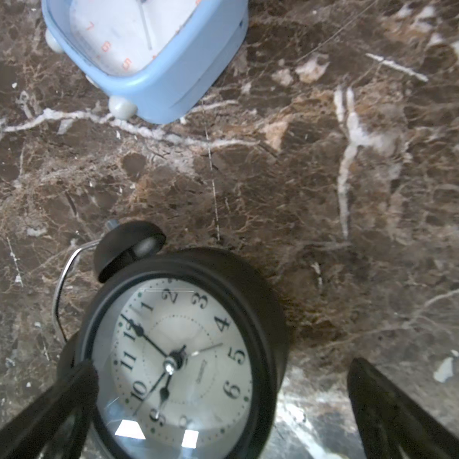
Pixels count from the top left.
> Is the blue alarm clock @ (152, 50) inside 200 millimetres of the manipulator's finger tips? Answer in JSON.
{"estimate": true}
